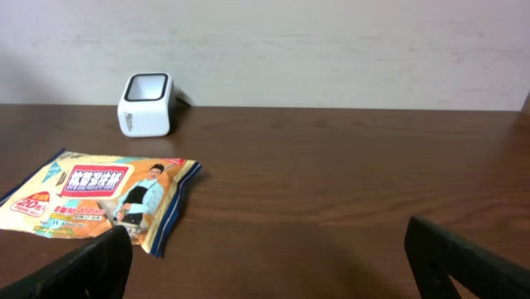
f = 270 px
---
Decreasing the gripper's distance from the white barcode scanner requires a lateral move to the left.
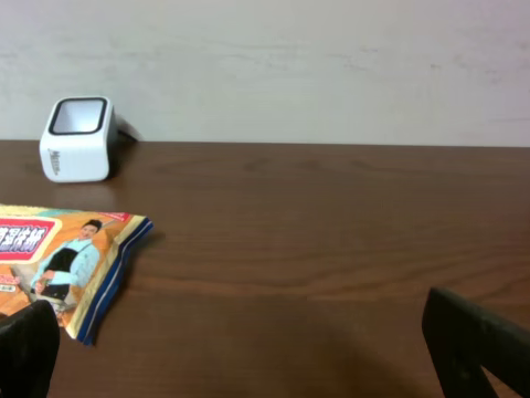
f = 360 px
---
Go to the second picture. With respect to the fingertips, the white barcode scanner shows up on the left side of the frame.
